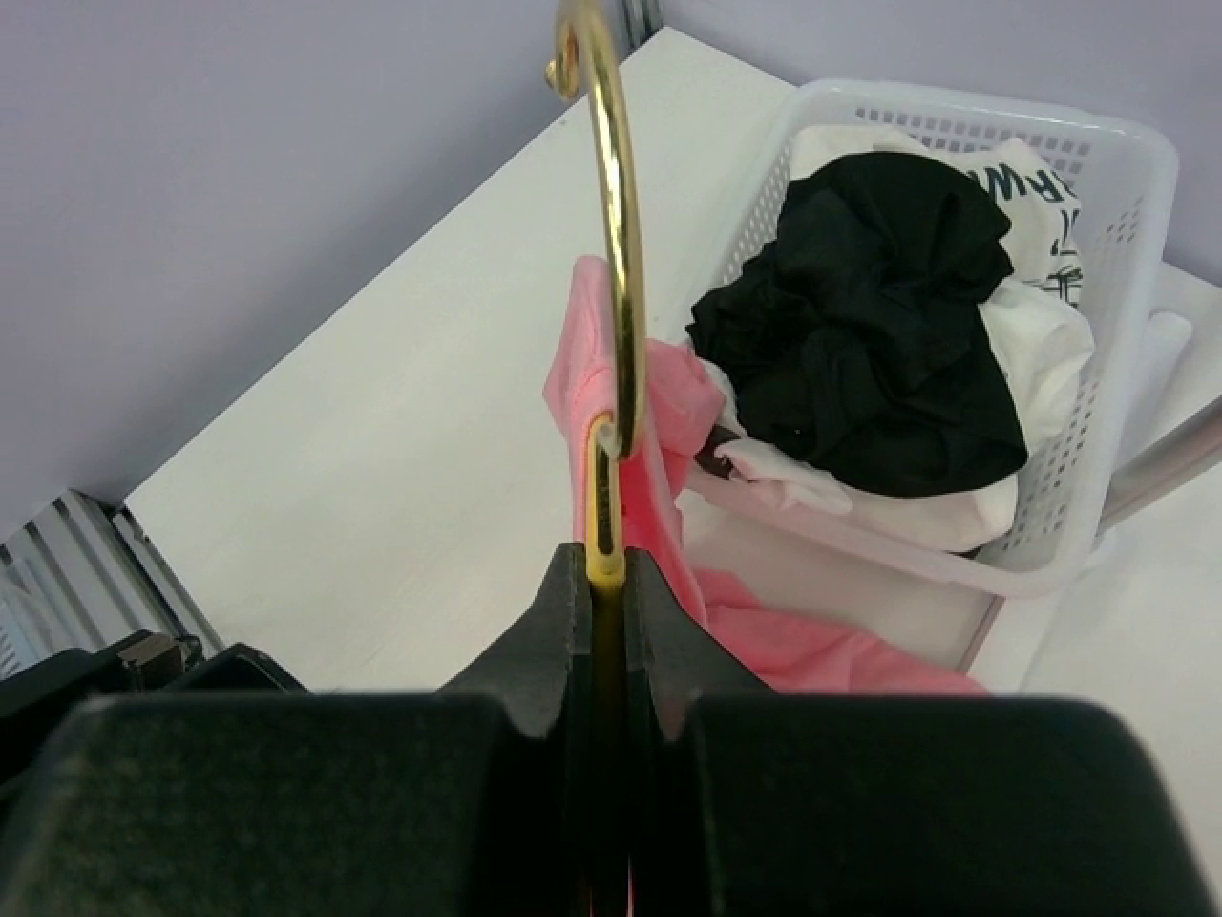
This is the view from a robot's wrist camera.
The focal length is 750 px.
(1) For a two-finger grasp, how wide is the black garment at pixel (846, 335)? Tell me briefly.
Solution: roughly 165mm
(2) Where along the depth axis is the white plastic laundry basket at pixel (1117, 163), counting from the camera? Tell me briefly.
Solution: Its depth is about 501mm.
